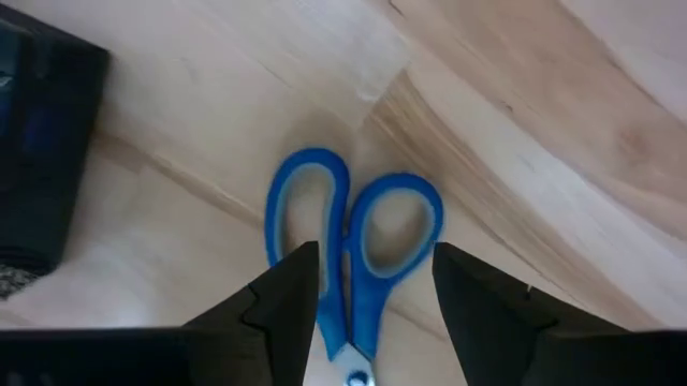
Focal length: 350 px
[request] Who's closer to the camera, the surface at [194, 256] or the surface at [592, 103]?
[reply] the surface at [592, 103]
[request] Who's closer to the camera, the surface at [585, 299] or the surface at [575, 112]?
[reply] the surface at [575, 112]
[request] Please tell me the depth of the surface at [589, 99] as seen from the camera. Use inches.
[reply] 5.4 inches
[request] What's the depth to the surface at [145, 196], in inches?
[reply] 5.9 inches
[request] how far is it the surface at [589, 99] to the surface at [145, 196]
Use inches.
[reply] 7.4 inches
[request] From the camera, how far is the surface at [595, 204], in inches?
[reply] 5.9 inches
[request] From the surface at [585, 299], how far is the surface at [592, 103], in inches?
[reply] 3.6 inches
